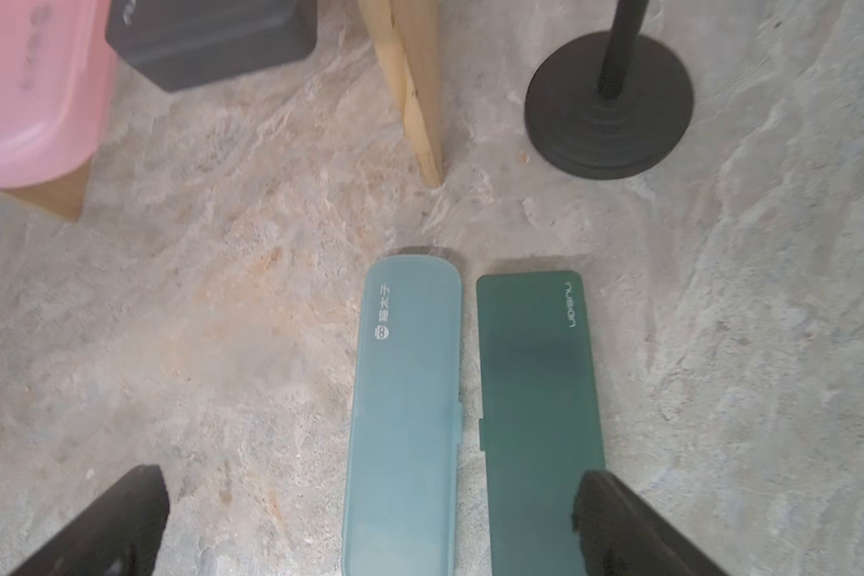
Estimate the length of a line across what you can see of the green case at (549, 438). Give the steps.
Real span ≈ 7.2 cm
Opposite edges: (481, 442), (601, 436)
Span in the image = √((601 - 481)² + (442 - 436)²) = 120 px
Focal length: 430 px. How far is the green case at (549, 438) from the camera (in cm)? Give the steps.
Depth = focal length × real span / span in the image = 430 × 7.2 / 120 = 25.8 cm
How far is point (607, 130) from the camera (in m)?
0.313
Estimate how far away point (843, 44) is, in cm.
29.9
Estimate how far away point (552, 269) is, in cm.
31.6
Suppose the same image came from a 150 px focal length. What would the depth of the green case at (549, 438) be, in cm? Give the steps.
Depth = focal length × real span / span in the image = 150 × 7.2 / 120 = 9.0 cm
